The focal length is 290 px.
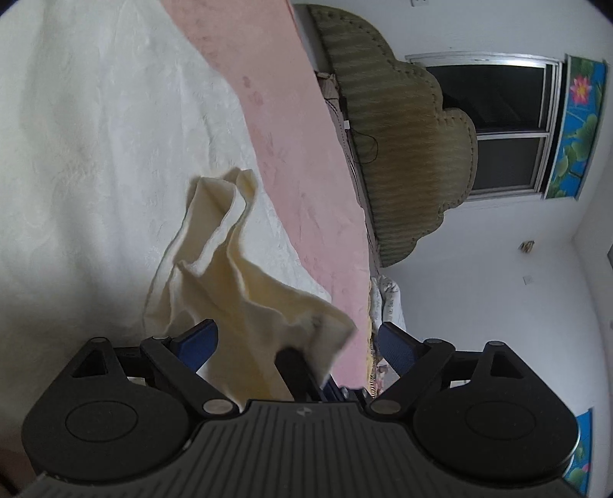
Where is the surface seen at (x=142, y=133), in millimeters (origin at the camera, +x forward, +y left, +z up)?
(126, 87, 68)

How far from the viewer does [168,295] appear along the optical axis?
14.3 cm

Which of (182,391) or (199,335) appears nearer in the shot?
(182,391)

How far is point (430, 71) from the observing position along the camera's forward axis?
1218 mm

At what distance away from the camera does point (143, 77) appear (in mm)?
120

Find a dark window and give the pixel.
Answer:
(494,126)

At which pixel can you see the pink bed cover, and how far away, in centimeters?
(307, 161), 44.6 centimeters

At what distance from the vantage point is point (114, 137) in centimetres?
10.8

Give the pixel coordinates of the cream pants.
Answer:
(229,244)

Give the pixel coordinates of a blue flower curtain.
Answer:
(578, 126)

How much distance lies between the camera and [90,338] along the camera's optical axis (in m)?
0.092

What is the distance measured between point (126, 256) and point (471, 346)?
2344 mm

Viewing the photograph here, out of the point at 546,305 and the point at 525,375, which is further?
the point at 546,305

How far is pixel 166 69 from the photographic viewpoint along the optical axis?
0.137m

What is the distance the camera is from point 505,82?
1.168 meters

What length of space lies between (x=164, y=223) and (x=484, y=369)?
0.164 m

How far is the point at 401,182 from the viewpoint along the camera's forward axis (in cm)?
176.5

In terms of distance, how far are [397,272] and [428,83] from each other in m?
1.678

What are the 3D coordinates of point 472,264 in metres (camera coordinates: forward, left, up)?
(2.245, -1.527, -0.050)

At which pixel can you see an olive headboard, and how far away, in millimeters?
(406, 161), 1628 millimeters

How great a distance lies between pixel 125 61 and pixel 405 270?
8.526ft
